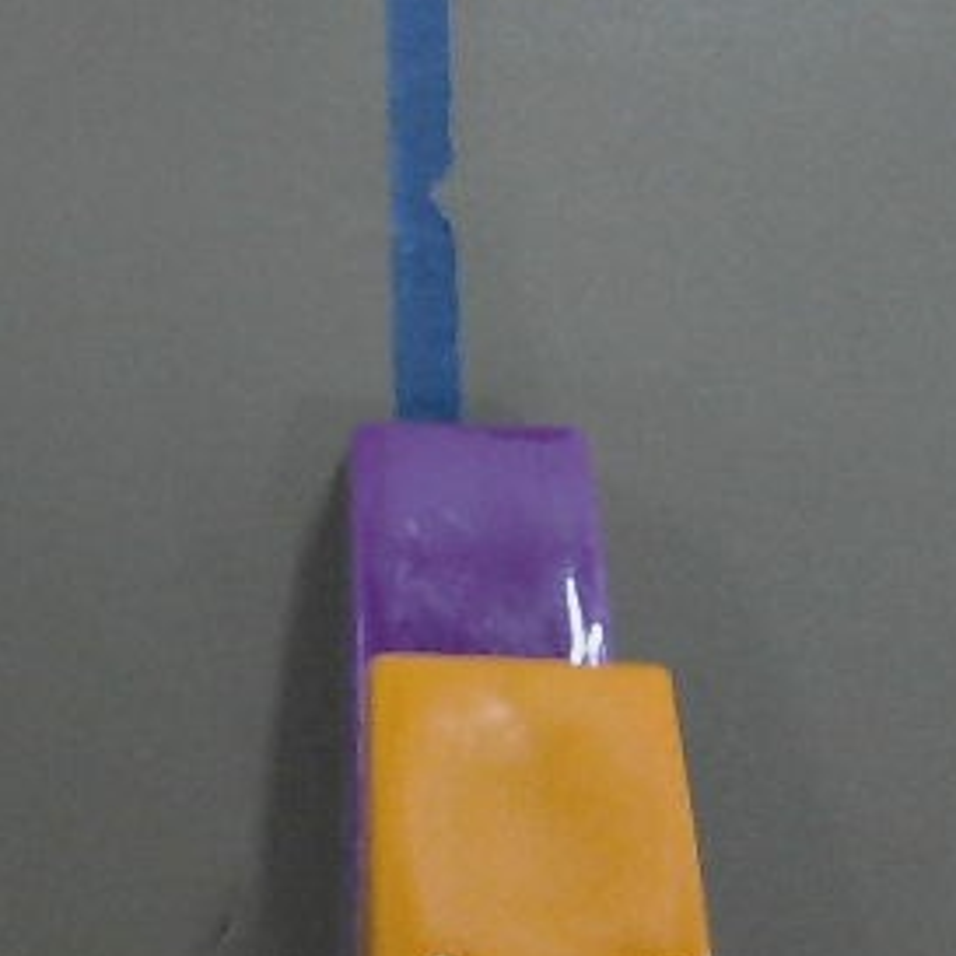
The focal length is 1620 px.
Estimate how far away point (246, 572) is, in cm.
22.7
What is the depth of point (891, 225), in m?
0.244
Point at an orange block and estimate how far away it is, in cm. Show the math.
Location: (534, 947)
Endpoints: (369, 871), (698, 871)
Size in the image = 698 - 369 = 329 px
True size ≈ 3.2 cm
Distance = focal length × true size / size in the image = 1620 × 3.2 / 329 = 15.8 cm
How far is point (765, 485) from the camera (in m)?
0.232
